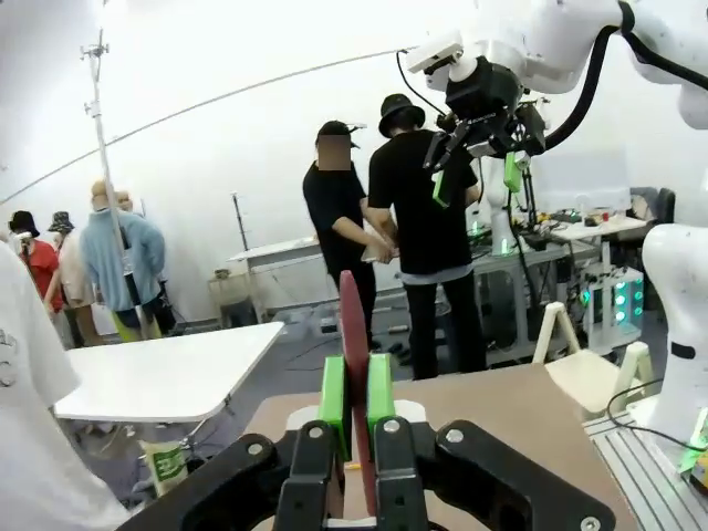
State how much farther from the camera the point at x=135, y=426 is than the red pen at x=352, y=333. In meters, please. Digits only.
2.5
Is the point at x=200, y=144 at less than 2 m from the camera?
nope
how about the point at x=158, y=94, is it farther than 3 m from the camera
yep
